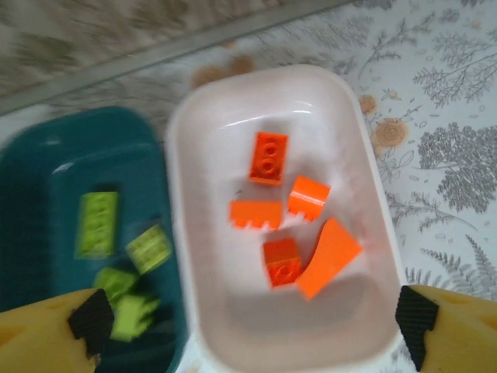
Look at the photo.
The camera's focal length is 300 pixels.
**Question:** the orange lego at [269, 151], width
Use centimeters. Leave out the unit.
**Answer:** 3.0

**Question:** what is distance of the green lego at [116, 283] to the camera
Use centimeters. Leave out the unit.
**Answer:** 28.3

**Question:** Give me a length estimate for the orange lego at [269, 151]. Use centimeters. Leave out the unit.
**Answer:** 5.0

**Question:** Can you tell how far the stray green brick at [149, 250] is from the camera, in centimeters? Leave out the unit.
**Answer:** 29.0

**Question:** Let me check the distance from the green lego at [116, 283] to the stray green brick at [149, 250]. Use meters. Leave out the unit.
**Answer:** 0.042

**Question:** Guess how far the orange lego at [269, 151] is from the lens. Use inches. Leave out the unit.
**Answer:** 11.6

